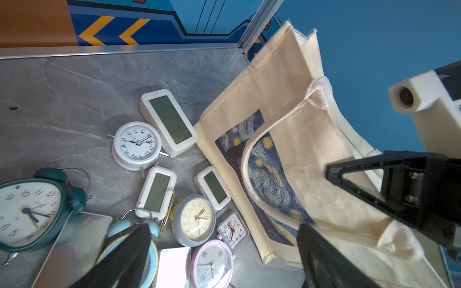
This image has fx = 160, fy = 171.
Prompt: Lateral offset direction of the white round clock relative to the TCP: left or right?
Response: Left

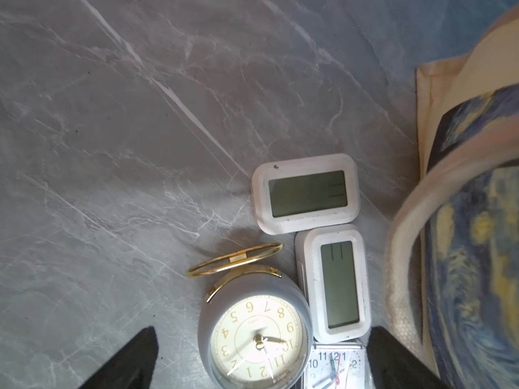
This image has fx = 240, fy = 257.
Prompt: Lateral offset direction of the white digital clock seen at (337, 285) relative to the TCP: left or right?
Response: Right

